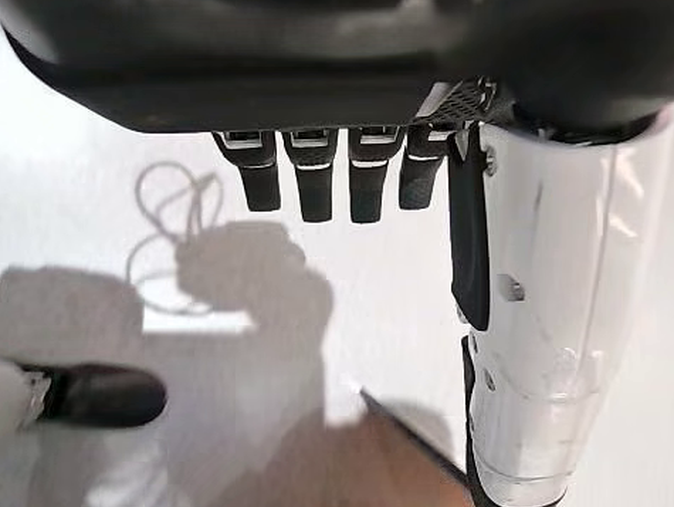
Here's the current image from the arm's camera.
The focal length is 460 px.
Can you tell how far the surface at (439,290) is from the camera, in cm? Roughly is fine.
69 centimeters
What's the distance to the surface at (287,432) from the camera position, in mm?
592 millimeters
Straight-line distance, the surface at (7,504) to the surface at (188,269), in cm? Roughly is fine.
31 centimeters
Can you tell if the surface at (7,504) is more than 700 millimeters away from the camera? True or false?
False
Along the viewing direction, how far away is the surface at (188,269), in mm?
584 millimeters
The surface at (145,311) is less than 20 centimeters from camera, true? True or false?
False
